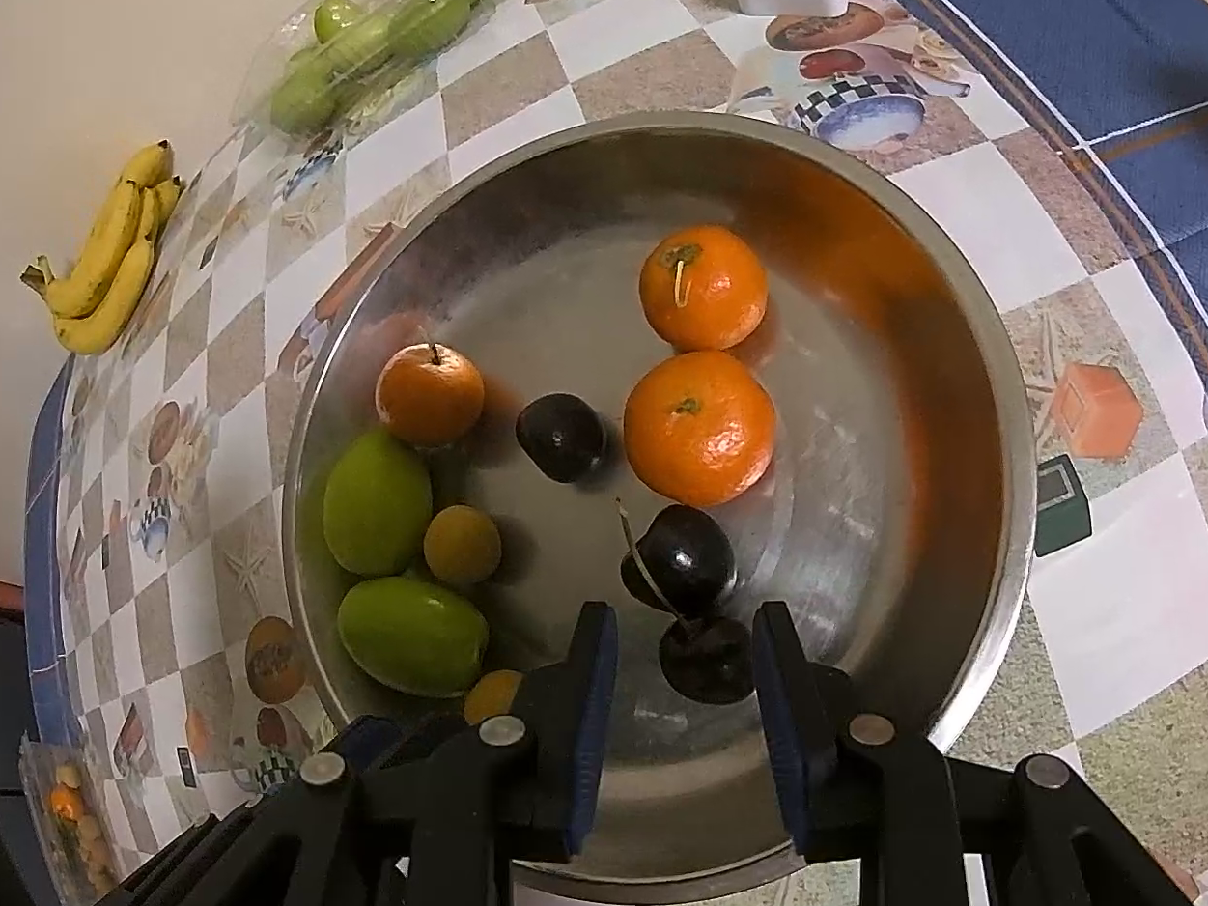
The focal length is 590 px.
Query: After turning this image 90 degrees to the left, is the metal bowl near x=887, y=521 in the top or bottom half?
Result: Top
Query: To tow the metal bowl near x=887, y=521 closer to the centre of the photo, which side of it should the rope be tied to, right or left?
Result: Left
